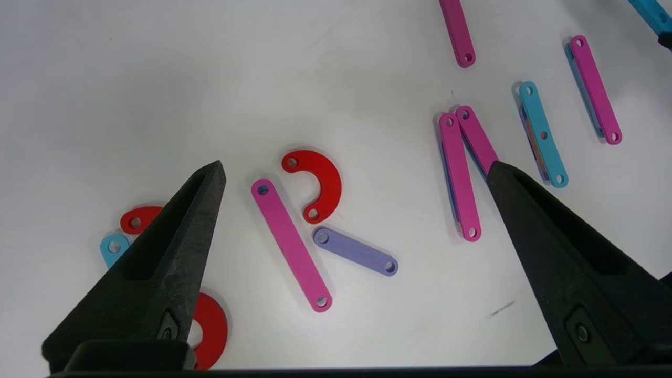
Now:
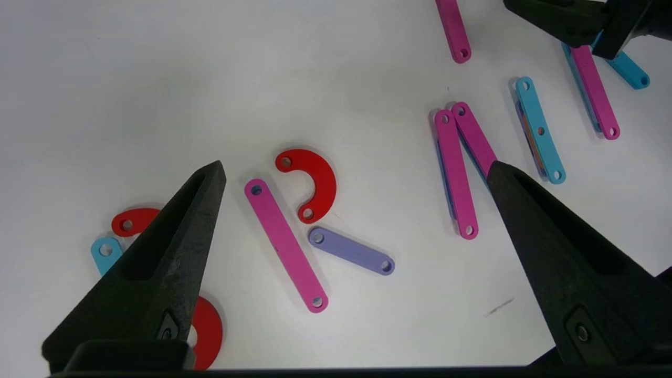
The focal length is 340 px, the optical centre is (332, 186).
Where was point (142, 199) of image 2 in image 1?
[150, 197]
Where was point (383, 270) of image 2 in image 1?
[387, 270]
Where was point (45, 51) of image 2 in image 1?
[59, 51]
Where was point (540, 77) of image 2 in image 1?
[544, 82]
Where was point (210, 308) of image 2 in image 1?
[215, 306]
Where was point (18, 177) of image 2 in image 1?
[30, 174]
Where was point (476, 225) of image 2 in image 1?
[479, 227]
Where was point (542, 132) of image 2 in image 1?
[544, 136]
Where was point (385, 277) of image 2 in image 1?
[388, 278]
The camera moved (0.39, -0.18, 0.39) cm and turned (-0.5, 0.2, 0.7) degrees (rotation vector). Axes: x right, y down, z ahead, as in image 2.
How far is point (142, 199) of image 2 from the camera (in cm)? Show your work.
Match in image 1: (150, 197)
Lens distortion: small
Corrected for the turn = (150, 197) rotated by (0.5, -0.2, -0.7) degrees = (149, 196)
Disparity in x = 149 - 142 = 7 px, too small to triangulate
Depth by eye ≈ 27.9 cm
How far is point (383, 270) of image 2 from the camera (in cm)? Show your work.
Match in image 1: (387, 270)
Lens distortion: small
Corrected for the turn = (387, 270) rotated by (0.5, -0.2, -0.7) degrees = (387, 266)
Disparity in x = 387 - 383 = 4 px, too small to triangulate
Depth by eye ≈ 32.1 cm
